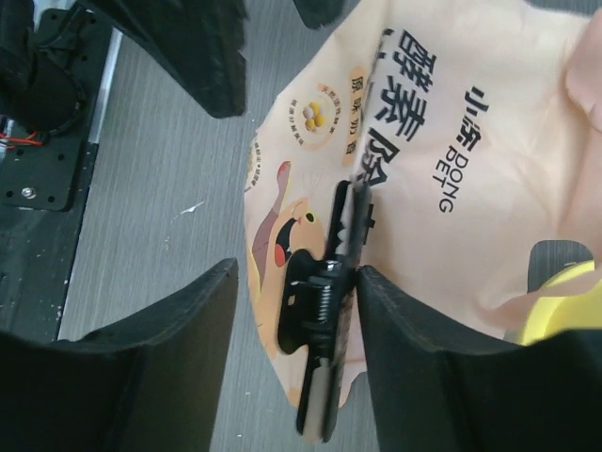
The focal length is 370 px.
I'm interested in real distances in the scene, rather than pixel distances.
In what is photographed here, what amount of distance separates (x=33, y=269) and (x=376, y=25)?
35.3 centimetres

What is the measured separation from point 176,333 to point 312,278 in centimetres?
6.4

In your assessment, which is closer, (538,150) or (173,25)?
(173,25)

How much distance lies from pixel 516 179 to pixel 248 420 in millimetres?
274

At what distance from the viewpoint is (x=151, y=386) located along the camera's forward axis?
0.07m

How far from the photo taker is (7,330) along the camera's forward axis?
0.33 m

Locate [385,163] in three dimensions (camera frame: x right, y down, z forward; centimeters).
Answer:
(3.5, -2.7, 15.8)

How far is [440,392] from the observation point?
0.06 metres

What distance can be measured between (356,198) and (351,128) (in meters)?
0.06

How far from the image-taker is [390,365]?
94mm

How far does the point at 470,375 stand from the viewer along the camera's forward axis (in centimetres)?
5.1

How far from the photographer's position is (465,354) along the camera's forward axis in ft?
0.18

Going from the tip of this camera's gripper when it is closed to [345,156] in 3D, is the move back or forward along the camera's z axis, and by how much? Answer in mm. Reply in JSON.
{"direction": "forward", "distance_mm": 41}

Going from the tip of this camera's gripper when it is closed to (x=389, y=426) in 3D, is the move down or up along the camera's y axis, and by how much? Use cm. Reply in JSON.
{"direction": "down", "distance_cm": 3.4}

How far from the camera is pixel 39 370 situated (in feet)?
0.14

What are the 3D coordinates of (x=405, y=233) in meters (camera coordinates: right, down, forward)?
(0.044, 0.003, 0.156)

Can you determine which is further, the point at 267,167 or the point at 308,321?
the point at 267,167

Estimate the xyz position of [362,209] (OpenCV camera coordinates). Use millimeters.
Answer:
(24, -6, 145)

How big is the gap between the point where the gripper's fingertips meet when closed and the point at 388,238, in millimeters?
41

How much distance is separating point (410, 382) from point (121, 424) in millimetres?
56

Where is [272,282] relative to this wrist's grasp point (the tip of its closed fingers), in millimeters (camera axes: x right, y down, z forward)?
(-16, 17, 78)

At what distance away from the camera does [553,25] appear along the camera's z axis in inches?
7.31

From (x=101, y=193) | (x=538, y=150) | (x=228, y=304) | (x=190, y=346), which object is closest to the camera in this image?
(x=190, y=346)

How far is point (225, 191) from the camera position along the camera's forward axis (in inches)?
13.41

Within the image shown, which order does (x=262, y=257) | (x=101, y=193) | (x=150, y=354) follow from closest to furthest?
(x=150, y=354), (x=262, y=257), (x=101, y=193)

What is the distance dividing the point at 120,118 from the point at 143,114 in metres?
0.02

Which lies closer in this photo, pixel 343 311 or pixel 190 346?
pixel 190 346
